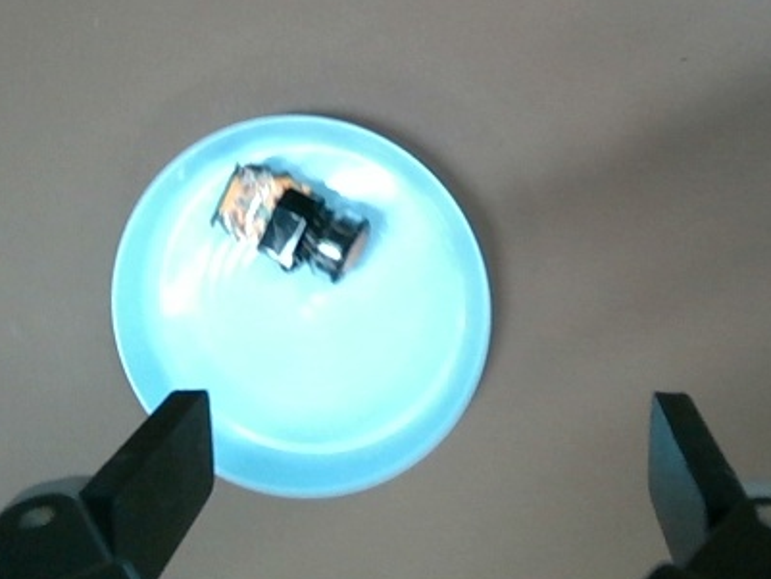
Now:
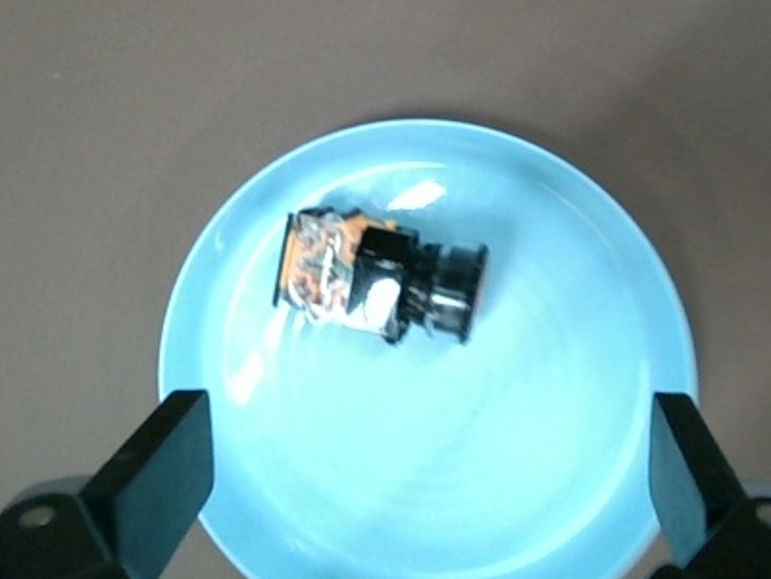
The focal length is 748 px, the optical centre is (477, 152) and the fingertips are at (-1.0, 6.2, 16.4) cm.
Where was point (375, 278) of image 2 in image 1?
[285, 224]
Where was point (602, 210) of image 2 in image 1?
[451, 214]
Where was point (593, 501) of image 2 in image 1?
[411, 408]
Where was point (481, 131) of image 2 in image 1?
[383, 142]
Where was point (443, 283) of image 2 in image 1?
[330, 237]
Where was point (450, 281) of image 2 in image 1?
[335, 237]
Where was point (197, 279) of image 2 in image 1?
[159, 196]
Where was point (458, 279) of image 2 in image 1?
[340, 237]
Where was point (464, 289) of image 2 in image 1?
[342, 244]
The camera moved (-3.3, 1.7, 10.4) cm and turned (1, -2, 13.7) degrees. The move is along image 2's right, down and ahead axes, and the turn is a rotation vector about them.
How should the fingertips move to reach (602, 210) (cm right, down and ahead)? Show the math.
Same point in image 1: (451, 214)
Lens distortion: small
Without the rotation = (451, 214) rotated by (-1, 2, -13.7) degrees = (494, 228)
Disparity in x = 494 − 602 = -108 px
Pixels from centre = 494 − 477 = 17 px
Depth = (focal length × move right − pixels from centre × move ahead) / disparity = (748 × (-3.3) − 17 × 10.4) / (-108) = (-2468.4 − 176.8) / (-108) = -2645.2 / (-108) = 24.5 cm
Right of the camera = (x − centre x) × depth / focal length = (602 − 477) × 24.5 / 748 = 4.1 cm
Down from the camera = (y − centre y) × depth / focal length = (210 − 152) × 24.5 / 748 = 1.9 cm
From the fingertips = (right, down, depth) − fingertips = (4.1, 1.9, 24.5) − (-1.0, 6.2, 16.4) = (5.1, -4.3, 8.1) cm
Between the fingers? no
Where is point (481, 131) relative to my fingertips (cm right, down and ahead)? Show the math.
Same point in image 1: (383, 142)
Lens distortion: small
Without the rotation = (383, 142) rotated by (-1, 2, -13.7) degrees = (411, 174)
Disparity in x = 411 − 481 = -70 px
Pixels from centre = 411 − 477 = -66 px
Depth = (focal length × move right − pixels from centre × move ahead) / disparity = (748 × (-3.3) − (-66) × 10.4) / (-70) = (-2468.4 − (-686.4)) / (-70) = -1782 / (-70) = 25.5 cm
Right of the camera = (x − centre x) × depth / focal length = (481 − 477) × 25.5 / 748 = 0.1 cm
Down from the camera = (y − centre y) × depth / focal length = (131 − 152) × 25.5 / 748 = -0.7 cm
From the fingertips = (right, down, depth) − fingertips = (0.1, -0.7, 25.5) − (-1.0, 6.2, 16.4) = (1.1, -6.9, 9.1) cm
Between the fingers? no
